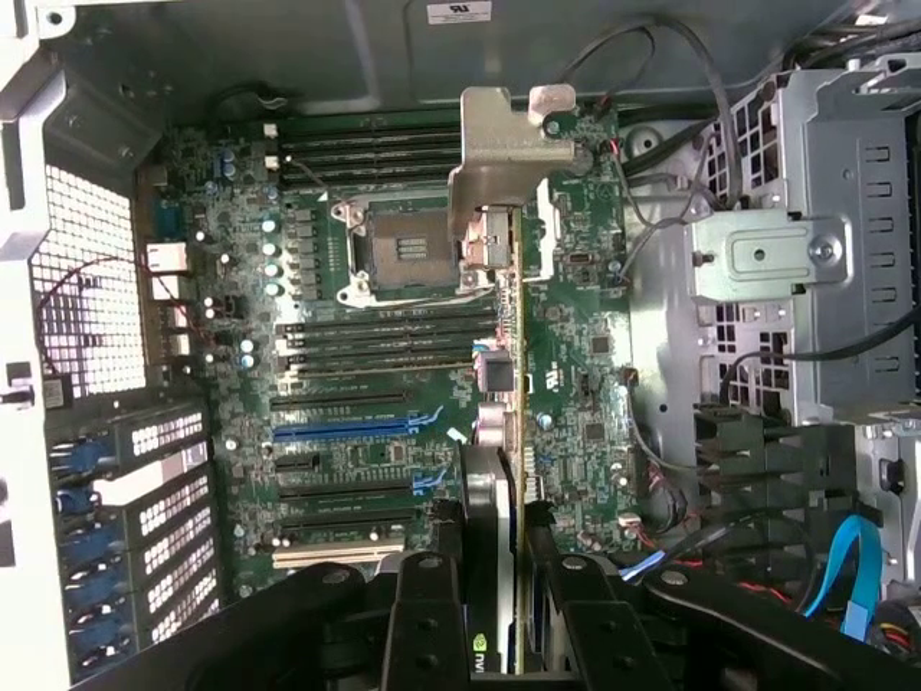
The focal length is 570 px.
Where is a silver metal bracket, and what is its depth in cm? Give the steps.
Pixel: (746, 255)
Endpoints: (763, 211), (768, 298)
Apparent span = sqrt((768 - 763)**2 + (298 - 211)**2) = 87 px
Real span ~ 4.7 cm
Depth = focal length * real span / apparent span = 570 * 4.7 / 87 = 30.8 cm
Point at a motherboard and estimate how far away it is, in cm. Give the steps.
Pixel: (343, 341)
Endpoints: (179, 365), (628, 321)
Apparent span = sqrt((628 - 179)**2 + (365 - 321)**2) = 451 px
Real span ~ 29.8 cm
Depth = focal length * real span / apparent span = 570 * 29.8 / 451 = 37.7 cm
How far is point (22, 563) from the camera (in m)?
0.226
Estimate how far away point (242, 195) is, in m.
0.371
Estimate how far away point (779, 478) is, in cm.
31.1
